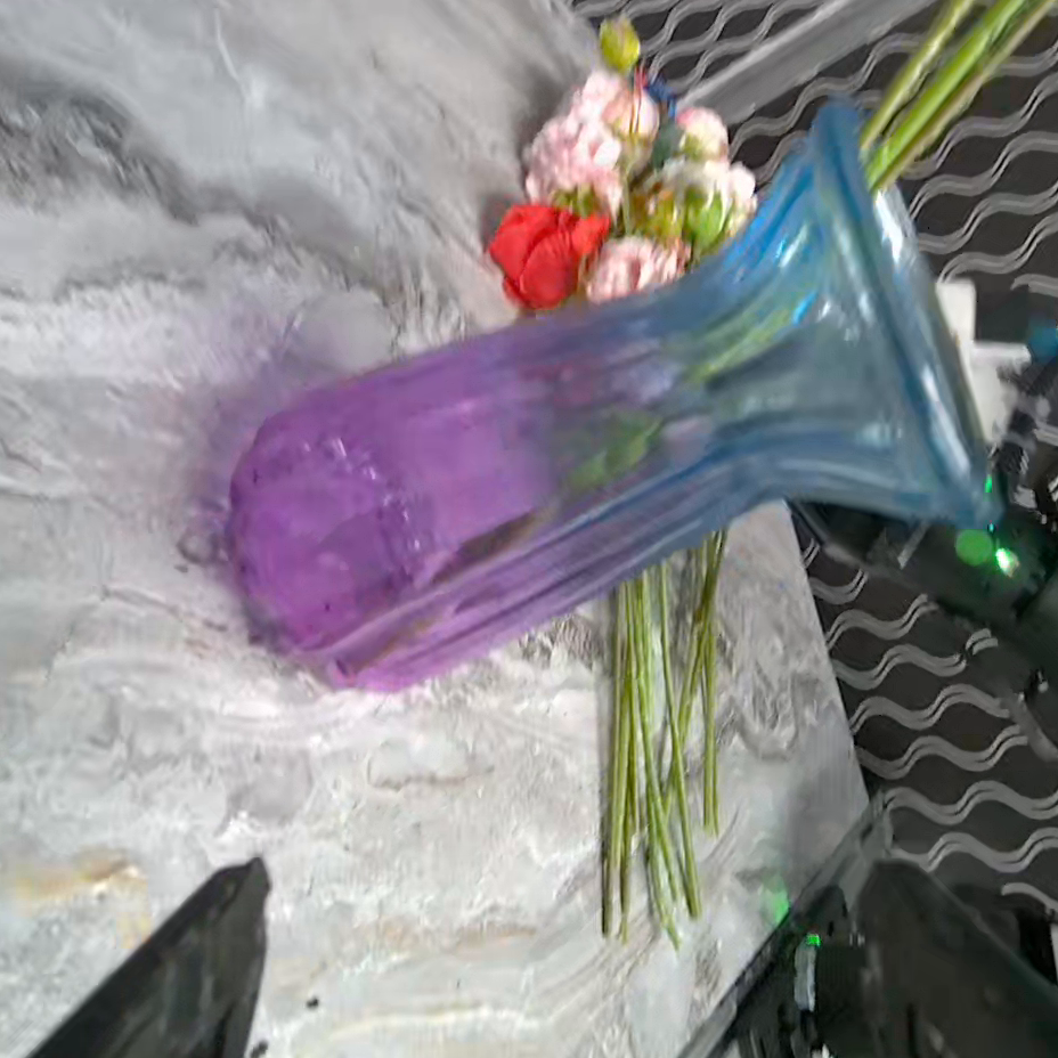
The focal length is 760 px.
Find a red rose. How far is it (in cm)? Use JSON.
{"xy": [540, 247], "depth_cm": 43.3}
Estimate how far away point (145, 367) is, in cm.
24.8
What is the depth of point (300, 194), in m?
0.327
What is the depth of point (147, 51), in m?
0.284
